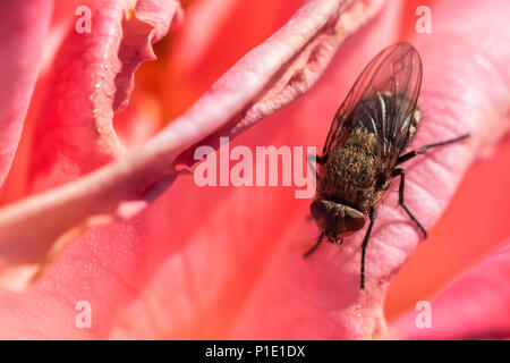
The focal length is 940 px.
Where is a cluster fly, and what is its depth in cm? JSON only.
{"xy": [370, 148], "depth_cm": 4.1}
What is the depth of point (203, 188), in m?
0.039
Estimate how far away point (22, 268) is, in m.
0.030
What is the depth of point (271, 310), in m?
0.039
